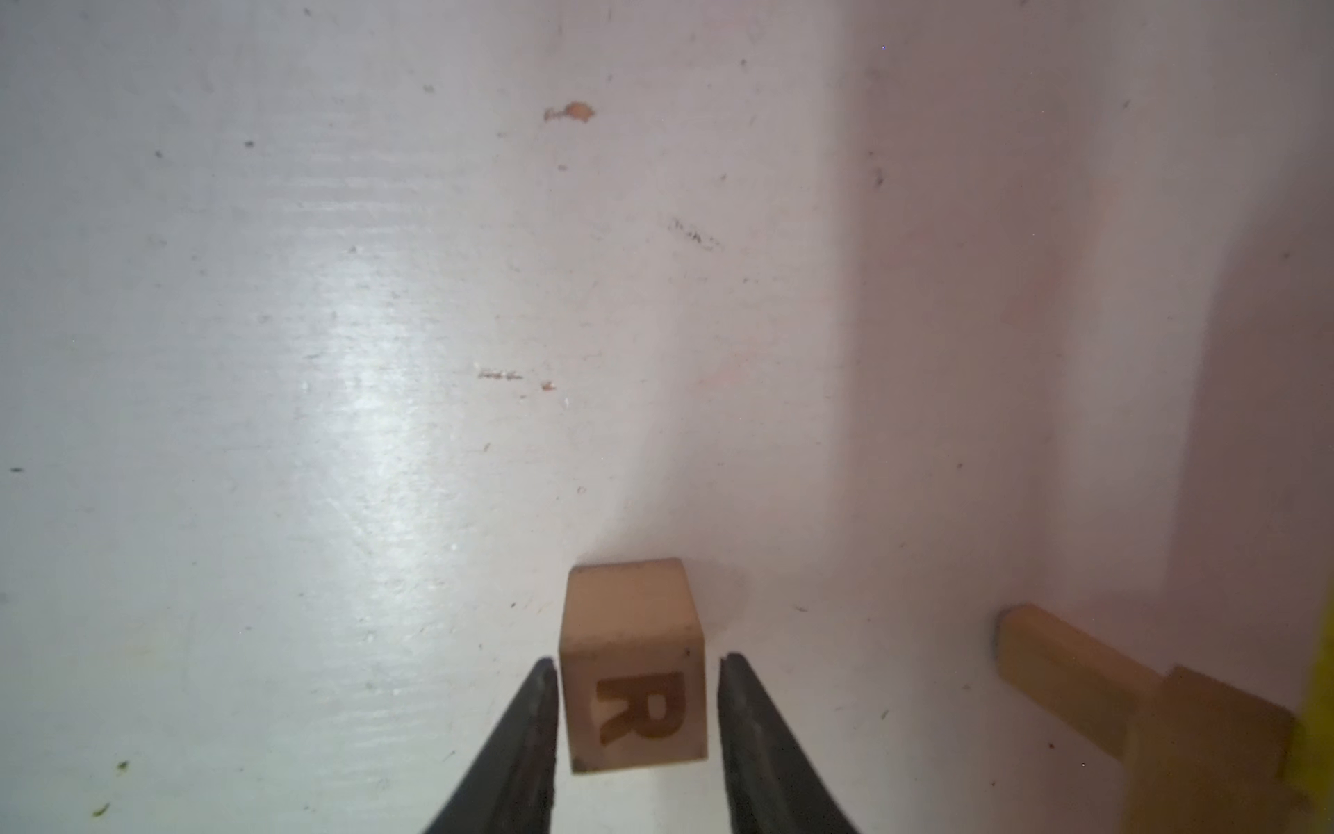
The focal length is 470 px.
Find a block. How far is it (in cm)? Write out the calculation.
Pixel: (632, 635)
Opposite edges: (561, 671), (704, 659)
Span in pixels = sqrt((704 - 561)**2 + (671 - 659)**2) = 144 px
Actual span ~ 2.7 cm
Depth = focal length * actual span / span in pixels = 470 * 2.7 / 144 = 8.8 cm
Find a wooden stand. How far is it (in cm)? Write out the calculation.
Pixel: (1197, 739)
Opposite edges: (1124, 800), (1179, 666)
Span in pixels = sqrt((1179 - 1124)**2 + (800 - 666)**2) = 145 px
Actual span ~ 3.1 cm
Depth = focal length * actual span / span in pixels = 470 * 3.1 / 145 = 10.0 cm
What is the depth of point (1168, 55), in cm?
10.5
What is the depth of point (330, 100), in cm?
9.7
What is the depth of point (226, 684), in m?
0.120
